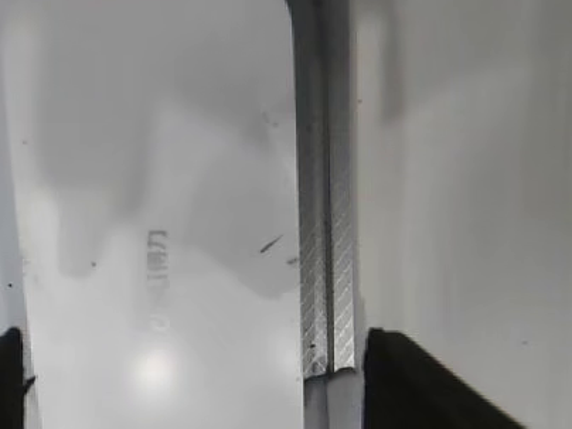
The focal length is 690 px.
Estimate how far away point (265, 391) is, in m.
0.17
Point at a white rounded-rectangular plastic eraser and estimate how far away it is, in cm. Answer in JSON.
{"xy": [150, 74], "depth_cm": 15.7}
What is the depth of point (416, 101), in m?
0.18
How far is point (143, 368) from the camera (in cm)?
16.4
